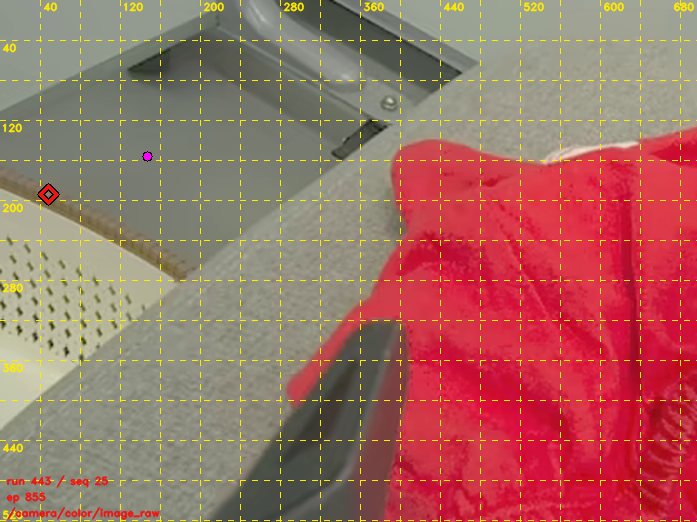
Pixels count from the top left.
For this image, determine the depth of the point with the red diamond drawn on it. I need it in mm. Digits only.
610
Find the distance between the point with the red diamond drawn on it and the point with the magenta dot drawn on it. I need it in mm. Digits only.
256
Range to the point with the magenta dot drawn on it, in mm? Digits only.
860
